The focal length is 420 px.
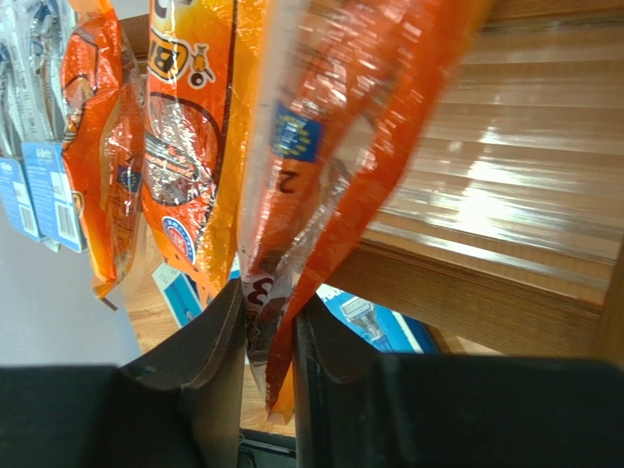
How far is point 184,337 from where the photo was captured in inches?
3.38

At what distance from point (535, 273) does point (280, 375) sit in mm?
77

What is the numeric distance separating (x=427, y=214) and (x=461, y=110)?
3.3cm

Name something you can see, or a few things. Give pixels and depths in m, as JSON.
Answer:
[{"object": "long orange bag", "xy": [345, 146], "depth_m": 0.104}]

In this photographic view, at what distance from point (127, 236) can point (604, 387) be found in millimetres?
228

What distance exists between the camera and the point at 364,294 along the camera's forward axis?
15.3 cm

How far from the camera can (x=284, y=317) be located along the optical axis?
0.112 meters

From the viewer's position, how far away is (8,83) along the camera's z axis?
0.315 meters

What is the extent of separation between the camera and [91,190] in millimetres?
202

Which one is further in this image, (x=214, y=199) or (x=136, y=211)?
(x=136, y=211)

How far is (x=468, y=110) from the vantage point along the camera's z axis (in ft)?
0.410

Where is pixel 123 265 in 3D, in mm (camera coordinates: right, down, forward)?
(-105, 18, 224)

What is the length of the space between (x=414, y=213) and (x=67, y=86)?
169mm

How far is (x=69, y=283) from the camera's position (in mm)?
971

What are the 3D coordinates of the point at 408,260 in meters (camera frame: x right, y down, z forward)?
(0.031, 0.009, 0.142)

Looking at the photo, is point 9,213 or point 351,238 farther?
point 9,213

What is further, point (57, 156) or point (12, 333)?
point (12, 333)

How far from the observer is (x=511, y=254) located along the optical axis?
0.126 meters
